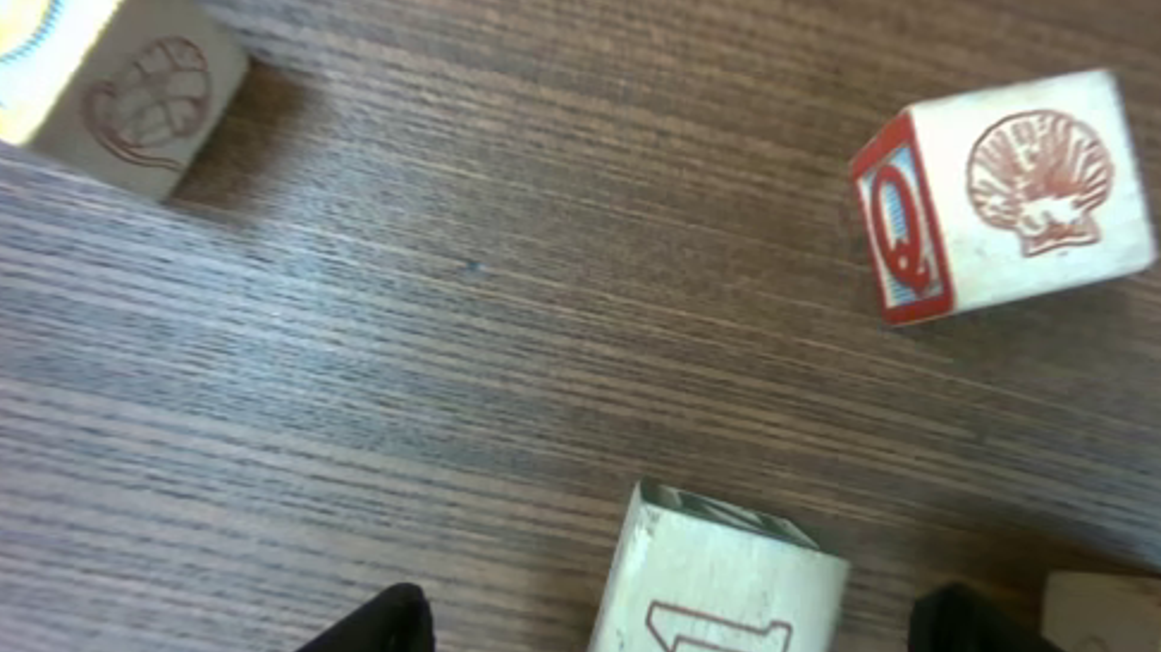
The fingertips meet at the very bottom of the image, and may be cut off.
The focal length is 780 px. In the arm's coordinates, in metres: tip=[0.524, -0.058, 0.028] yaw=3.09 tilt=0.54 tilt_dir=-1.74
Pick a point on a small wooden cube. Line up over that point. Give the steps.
Small wooden cube: pixel (725, 588)
Where the gripper would land: (675, 607)
Offset right in the picture ≈ 0.007 m
Offset up in the picture ≈ 0.003 m
Picture right, in the arm's axes = (cos(yaw), sin(yaw)) = (cos(3.09), sin(3.09)) = (-0.999, 0.052)
Picture up, in the arm's axes = (-sin(yaw), cos(yaw)) = (-0.052, -0.999)
Move = offset right * picture right + offset up * picture up = 0.007 * (-0.999, 0.052) + 0.003 * (-0.052, -0.999) = (-0.007, -0.003) m
Goal = tip + move = (0.524, -0.058) + (-0.007, -0.003) = (0.517, -0.061) m
Distance to move = sqrt((-0.007)^2 + (-0.003)^2) = 0.008 m
Lined up before moving (within 0.02 m)? 0.008 < 0.02, so yes
